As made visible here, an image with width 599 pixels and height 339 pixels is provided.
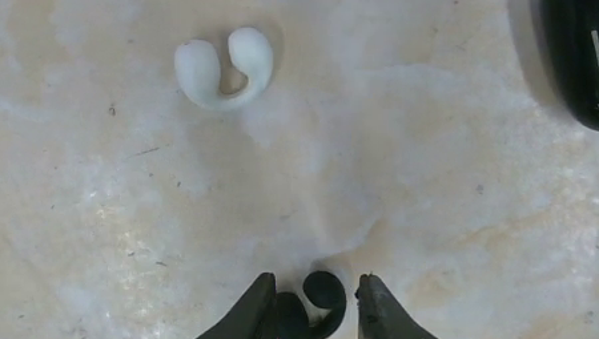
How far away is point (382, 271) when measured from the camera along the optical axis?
185 mm

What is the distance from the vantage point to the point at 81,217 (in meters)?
0.188

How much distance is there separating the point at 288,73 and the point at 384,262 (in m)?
0.067

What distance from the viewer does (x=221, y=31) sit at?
0.573ft

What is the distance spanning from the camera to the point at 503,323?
186 mm

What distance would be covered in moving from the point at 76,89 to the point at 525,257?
151mm

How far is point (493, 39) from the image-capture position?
170 mm

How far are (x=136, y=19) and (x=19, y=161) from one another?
59 millimetres

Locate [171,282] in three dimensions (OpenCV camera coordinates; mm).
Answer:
(-43, 38, 190)

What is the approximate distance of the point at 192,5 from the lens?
174 millimetres

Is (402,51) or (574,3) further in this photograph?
(402,51)

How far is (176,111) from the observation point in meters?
0.180

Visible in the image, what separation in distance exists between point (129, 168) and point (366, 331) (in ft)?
0.323

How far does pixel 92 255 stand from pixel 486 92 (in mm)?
136

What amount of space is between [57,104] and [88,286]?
60 millimetres

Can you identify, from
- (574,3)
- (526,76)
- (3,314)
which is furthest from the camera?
(3,314)

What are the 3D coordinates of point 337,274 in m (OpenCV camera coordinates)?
(0.012, 0.035, 0.186)

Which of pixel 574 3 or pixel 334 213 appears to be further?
pixel 334 213

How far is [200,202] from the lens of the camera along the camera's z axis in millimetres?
185

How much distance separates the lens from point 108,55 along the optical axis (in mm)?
178

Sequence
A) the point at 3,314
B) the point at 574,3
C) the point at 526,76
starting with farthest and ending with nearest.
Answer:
1. the point at 3,314
2. the point at 526,76
3. the point at 574,3

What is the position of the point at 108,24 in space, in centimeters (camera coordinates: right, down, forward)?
(-5.7, -4.3, 17.6)
